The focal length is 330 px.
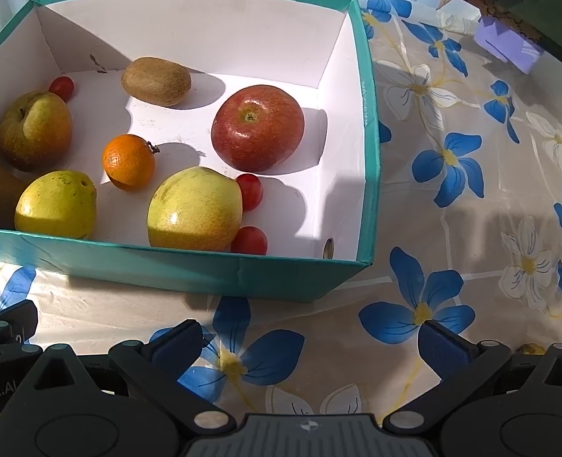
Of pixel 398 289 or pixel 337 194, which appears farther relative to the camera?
pixel 398 289

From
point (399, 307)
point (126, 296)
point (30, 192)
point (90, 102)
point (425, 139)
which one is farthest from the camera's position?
point (425, 139)

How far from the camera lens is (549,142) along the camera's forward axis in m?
0.340

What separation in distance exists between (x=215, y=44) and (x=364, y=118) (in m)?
0.165

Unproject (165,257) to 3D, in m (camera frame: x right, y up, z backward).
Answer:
(-0.047, -0.012, -0.129)

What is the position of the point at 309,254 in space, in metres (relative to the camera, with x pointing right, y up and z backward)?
(0.020, -0.019, -0.238)

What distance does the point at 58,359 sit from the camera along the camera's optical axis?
0.064m

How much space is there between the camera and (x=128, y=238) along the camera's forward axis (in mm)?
223

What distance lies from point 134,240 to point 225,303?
0.080 m

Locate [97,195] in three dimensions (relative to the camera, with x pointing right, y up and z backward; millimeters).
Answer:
(-144, 27, -231)

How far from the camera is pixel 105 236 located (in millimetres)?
221

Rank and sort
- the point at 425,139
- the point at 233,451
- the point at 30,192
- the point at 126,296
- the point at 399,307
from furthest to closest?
the point at 425,139 > the point at 399,307 > the point at 126,296 > the point at 30,192 > the point at 233,451

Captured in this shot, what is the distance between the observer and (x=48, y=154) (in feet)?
0.671

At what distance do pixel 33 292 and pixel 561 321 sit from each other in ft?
1.635

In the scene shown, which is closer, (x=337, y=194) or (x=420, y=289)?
(x=337, y=194)

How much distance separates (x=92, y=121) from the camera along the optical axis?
25.1 centimetres

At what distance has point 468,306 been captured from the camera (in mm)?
242

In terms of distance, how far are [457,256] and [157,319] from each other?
244 millimetres

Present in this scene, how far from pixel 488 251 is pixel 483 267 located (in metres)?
0.018

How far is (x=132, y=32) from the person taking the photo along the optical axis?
232 millimetres

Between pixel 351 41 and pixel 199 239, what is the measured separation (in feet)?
0.549

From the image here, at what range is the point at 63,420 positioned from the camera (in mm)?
44

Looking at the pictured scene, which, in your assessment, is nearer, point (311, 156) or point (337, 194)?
point (337, 194)
